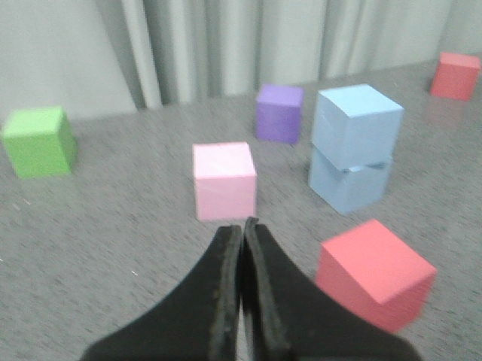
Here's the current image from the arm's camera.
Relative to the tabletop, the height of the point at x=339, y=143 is 9.1 centimetres.
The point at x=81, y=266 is 0.0 centimetres above the tabletop.
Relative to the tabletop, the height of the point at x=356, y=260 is 5.8 centimetres.
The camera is 28.5 centimetres above the tabletop.
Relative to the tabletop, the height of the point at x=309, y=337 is 22.6 centimetres.
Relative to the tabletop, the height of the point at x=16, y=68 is 8.9 centimetres.
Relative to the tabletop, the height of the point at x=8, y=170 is 0.0 centimetres.
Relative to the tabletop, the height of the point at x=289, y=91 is 6.0 centimetres.
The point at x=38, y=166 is 1.6 centimetres above the tabletop.
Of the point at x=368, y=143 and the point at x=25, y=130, the point at x=25, y=130 is lower.
